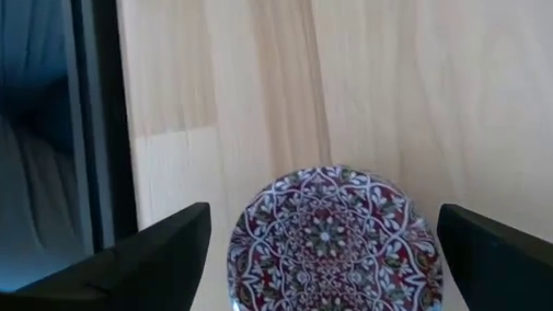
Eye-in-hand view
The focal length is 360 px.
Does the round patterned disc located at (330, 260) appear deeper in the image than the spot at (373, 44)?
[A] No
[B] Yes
A
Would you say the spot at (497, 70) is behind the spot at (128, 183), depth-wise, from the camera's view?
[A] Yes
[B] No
B
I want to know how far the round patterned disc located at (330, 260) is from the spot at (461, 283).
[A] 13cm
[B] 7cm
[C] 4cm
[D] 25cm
C
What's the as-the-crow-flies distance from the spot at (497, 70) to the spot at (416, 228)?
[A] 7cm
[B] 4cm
A
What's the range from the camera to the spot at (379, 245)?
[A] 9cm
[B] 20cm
A
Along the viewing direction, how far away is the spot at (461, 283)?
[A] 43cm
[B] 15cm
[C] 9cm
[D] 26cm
C
